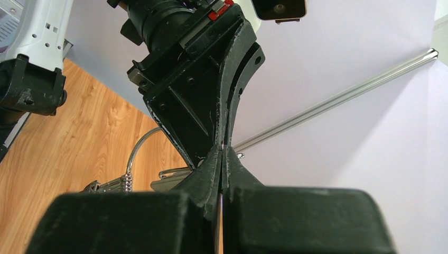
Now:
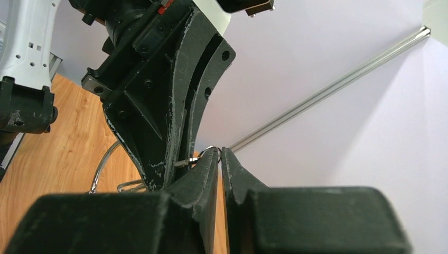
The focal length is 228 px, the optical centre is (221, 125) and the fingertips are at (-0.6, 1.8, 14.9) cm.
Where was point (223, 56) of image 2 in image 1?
[256, 61]
